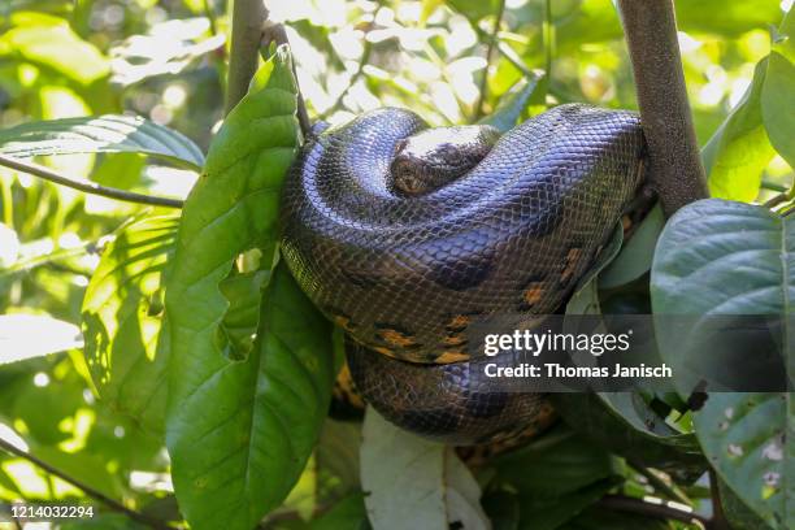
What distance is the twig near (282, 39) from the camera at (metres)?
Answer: 1.24
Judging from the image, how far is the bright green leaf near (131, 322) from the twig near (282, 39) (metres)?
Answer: 0.30
